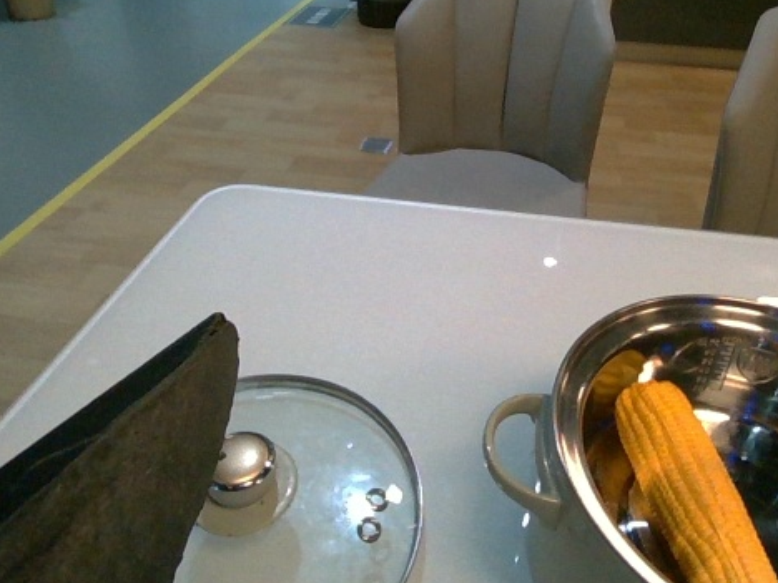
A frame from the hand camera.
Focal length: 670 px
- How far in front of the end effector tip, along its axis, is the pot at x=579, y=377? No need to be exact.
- 21 centimetres in the pointing direction.
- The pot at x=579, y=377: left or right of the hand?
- Easy: right.
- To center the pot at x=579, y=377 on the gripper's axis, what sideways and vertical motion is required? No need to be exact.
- You'd move 7 centimetres right and 21 centimetres down.
